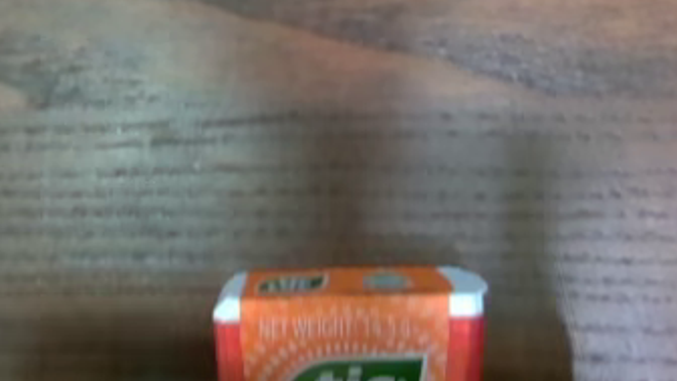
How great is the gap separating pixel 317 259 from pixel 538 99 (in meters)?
0.042

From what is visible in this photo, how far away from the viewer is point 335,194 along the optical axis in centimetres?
10.4

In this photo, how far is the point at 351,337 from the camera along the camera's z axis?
0.299ft

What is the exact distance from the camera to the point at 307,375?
3.59 inches

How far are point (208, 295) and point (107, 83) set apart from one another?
0.037 meters

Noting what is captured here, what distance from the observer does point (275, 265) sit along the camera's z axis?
0.105 metres

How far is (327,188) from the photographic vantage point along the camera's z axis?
0.104 meters

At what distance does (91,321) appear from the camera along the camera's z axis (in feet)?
0.342

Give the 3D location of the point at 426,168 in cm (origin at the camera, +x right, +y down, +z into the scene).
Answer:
(1.3, -0.3, 10.4)

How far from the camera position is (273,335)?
90 millimetres

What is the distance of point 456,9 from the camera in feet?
0.332

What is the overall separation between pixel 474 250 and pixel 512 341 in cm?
1.7

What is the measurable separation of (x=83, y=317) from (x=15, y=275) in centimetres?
1.3

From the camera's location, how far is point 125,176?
102 mm

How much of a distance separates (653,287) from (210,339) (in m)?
0.072

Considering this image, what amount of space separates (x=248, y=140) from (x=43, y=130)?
0.033 metres

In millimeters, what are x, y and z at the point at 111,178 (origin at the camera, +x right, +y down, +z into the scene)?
(-36, -2, 101)

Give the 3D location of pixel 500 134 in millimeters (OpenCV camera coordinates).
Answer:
(25, -9, 104)
